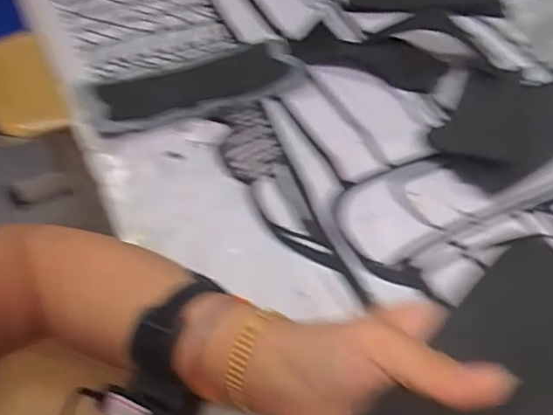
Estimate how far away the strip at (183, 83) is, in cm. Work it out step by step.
Edges: (104, 113), (293, 64)
Real size ≈ 20.8 cm
Apparent size = sqrt((293 - 104)^2 + (113 - 64)^2) = 195 px
Focal length ≈ 560 px
Distance from the camera = focal length * real size / apparent size = 560 * 20.8 / 195 = 59.7 cm
